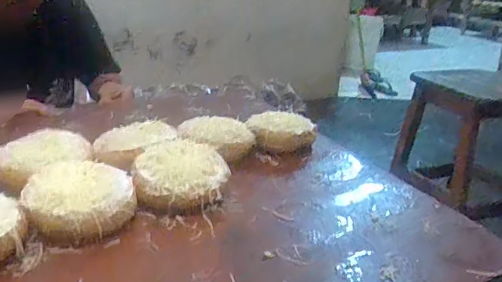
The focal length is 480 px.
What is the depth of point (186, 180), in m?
0.483
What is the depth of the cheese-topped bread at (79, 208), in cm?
44.9
